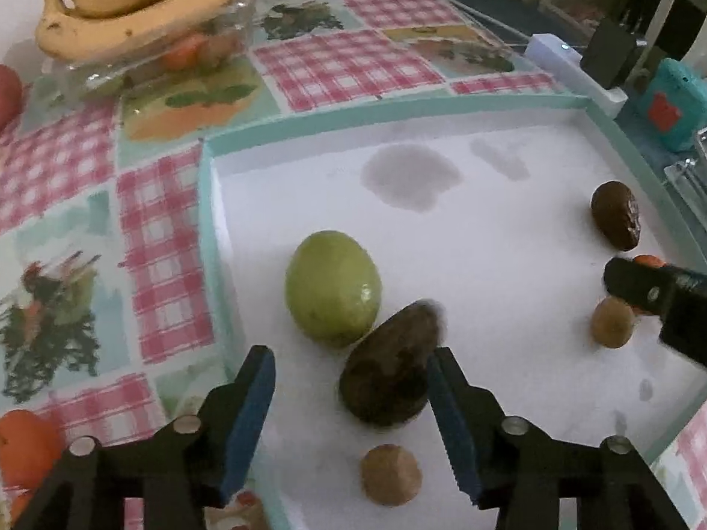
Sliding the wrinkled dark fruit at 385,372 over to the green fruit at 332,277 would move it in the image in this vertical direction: up.
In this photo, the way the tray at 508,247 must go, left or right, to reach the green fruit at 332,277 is left.
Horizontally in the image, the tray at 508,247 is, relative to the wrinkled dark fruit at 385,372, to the right.
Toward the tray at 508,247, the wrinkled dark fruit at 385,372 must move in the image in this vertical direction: up.
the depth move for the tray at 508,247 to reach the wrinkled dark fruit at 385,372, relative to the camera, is closer
